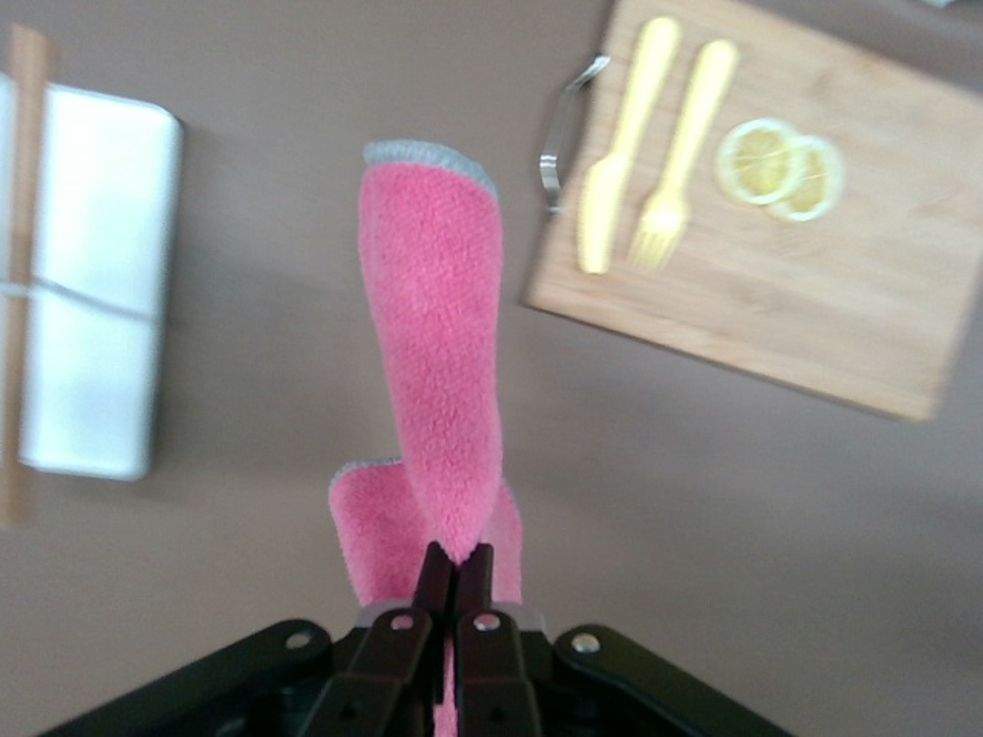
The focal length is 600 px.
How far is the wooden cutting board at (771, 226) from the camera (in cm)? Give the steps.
Real size ≈ 24.3 cm
Opposite edges: (729, 366), (830, 37)
Size in the image = √((830 - 729)² + (366 - 37)²) = 344 px
Distance from the camera = focal length · real size / size in the image = 600 · 24.3 / 344 = 42.4 cm
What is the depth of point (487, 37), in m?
0.401
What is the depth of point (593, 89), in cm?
40.5
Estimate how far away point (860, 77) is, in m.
0.424
